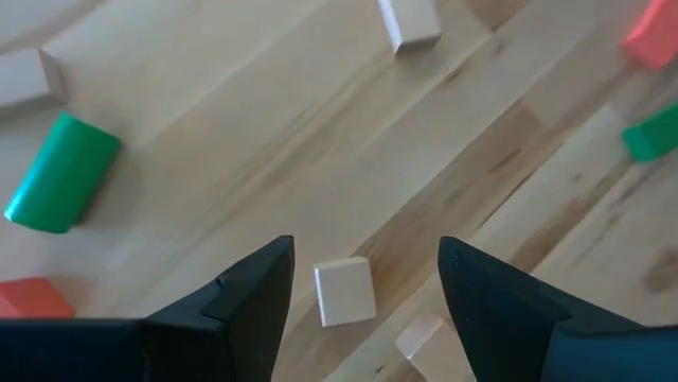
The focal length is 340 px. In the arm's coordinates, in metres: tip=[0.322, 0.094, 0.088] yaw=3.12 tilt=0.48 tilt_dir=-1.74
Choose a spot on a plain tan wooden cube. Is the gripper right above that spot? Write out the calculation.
Plain tan wooden cube: at (344, 288)
Spot straight below the gripper: (345, 245)
Gap right in the picture ≈ 0.000 m
Gap up in the picture ≈ -0.025 m
Picture right, in the arm's axes = (cos(yaw), sin(yaw)) = (cos(3.12), sin(3.12)) = (-1.000, 0.022)
Picture up, in the arm's axes = (-sin(yaw), cos(yaw)) = (-0.022, -1.000)
Move = gap right × picture right + gap up × picture up = 0.000 × (-1.000, 0.022) + (-0.025) × (-0.022, -1.000) = (0.001, 0.025) m
Goal = tip + move = (0.322, 0.094) + (0.001, 0.025) = (0.323, 0.119) m
Distance to move = √(0.001² + 0.025²) = 0.025 m
Lined up (within 0.02 m)? 0.025 ≥ 0.02, so no
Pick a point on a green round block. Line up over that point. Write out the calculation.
Green round block: at (48, 205)
Spot straight below the gripper: (345, 245)
Gap right in the picture ≈ -0.160 m
Gap up in the picture ≈ 0.023 m
Picture right, in the arm's axes = (cos(yaw), sin(yaw)) = (cos(3.12), sin(3.12)) = (-1.000, 0.022)
Picture up, in the arm's axes = (-sin(yaw), cos(yaw)) = (-0.022, -1.000)
Move = gap right × picture right + gap up × picture up = -0.160 × (-1.000, 0.022) + 0.023 × (-0.022, -1.000) = (0.159, -0.027) m
Goal = tip + move = (0.322, 0.094) + (0.159, -0.027) = (0.481, 0.067) m
Distance to move = √(0.159² + (-0.027)²) = 0.161 m
Lined up to begin with (within 0.02 m)? 0.161 ≥ 0.02, so no
